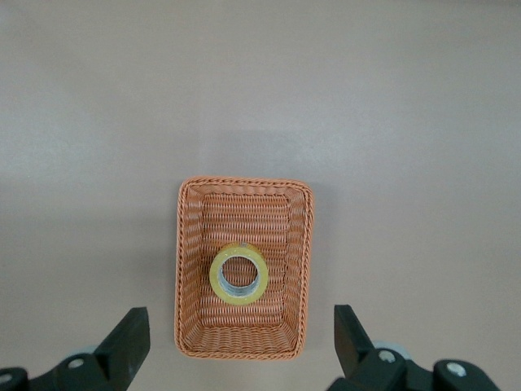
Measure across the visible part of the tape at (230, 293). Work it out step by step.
True span ≈ 10.9 cm
Opposite edges: (209, 277), (267, 269)
Span in pixels = √((267 − 209)² + (277 − 269)²) = 59 px
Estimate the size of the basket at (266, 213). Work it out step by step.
True span ≈ 33.7 cm
Opposite edges: (241, 358), (246, 178)
Span in pixels = √((246 − 241)² + (358 − 178)²) = 180 px
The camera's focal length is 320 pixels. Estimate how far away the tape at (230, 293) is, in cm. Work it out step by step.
Distance from the camera = focal length × true span / span in pixels = 320 × 10.9 / 59 = 59.1 cm
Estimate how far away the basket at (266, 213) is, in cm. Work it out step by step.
Distance from the camera = focal length × true span / span in pixels = 320 × 33.7 / 180 = 59.9 cm
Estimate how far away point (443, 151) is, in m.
0.62
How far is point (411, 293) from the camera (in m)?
0.64
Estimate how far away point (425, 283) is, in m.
0.64
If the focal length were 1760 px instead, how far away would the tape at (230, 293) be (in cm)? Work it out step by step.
Distance from the camera = focal length × true span / span in pixels = 1760 × 10.9 / 59 = 325.2 cm
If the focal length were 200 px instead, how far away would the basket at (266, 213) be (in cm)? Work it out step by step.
Distance from the camera = focal length × true span / span in pixels = 200 × 33.7 / 180 = 37.4 cm
